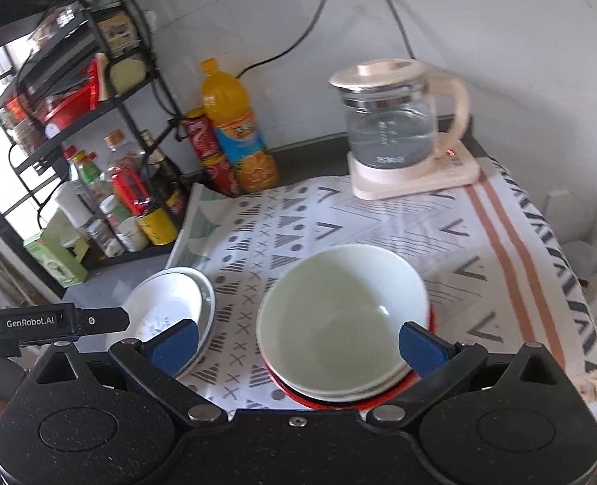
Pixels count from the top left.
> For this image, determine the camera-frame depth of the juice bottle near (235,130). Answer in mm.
about 530 millimeters
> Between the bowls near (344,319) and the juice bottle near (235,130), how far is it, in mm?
about 382 millimeters
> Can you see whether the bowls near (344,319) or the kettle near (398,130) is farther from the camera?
the kettle
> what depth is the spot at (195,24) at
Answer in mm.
about 460 millimeters
